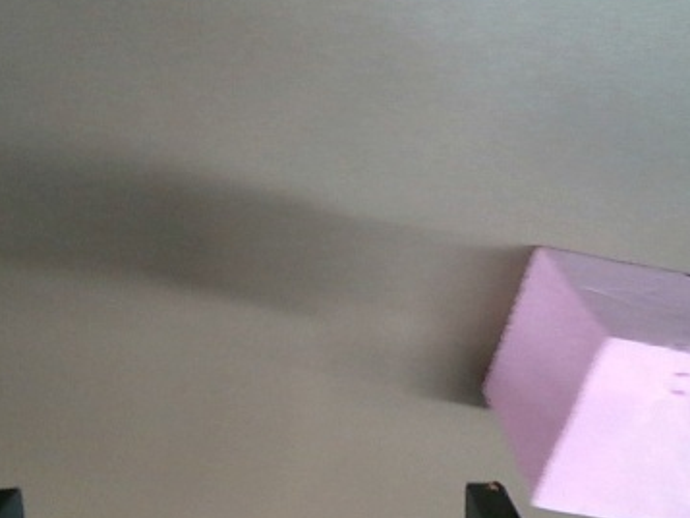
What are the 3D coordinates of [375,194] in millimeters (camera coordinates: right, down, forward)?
(10, -21, 243)

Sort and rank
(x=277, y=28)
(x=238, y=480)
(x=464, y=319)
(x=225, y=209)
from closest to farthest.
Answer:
(x=277, y=28)
(x=225, y=209)
(x=464, y=319)
(x=238, y=480)

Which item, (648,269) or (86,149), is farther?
(648,269)

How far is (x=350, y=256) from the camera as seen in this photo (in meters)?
0.252

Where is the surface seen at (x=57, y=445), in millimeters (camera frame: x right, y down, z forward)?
(-109, 71, 279)

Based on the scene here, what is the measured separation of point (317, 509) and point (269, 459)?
0.101ft

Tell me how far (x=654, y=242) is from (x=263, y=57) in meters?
0.143

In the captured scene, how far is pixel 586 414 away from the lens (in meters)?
0.214

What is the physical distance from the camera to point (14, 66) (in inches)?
8.61

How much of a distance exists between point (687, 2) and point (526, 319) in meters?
0.108

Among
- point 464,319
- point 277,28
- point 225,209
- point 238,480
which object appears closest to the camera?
point 277,28

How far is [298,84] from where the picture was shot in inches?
8.90

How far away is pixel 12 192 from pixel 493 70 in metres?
0.157

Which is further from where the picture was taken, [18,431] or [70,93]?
[18,431]

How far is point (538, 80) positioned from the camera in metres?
0.230

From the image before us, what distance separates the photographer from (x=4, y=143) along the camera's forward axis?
22.9cm

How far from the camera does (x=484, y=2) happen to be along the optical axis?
21.9 cm

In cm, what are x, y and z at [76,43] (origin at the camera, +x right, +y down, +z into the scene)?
(-8.1, -6.5, 21.7)

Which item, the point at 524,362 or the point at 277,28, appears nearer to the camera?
the point at 277,28

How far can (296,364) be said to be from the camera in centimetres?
26.9

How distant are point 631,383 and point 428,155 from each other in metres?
0.089

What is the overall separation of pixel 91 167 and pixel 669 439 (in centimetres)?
19.1

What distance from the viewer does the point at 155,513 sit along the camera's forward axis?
0.295 m
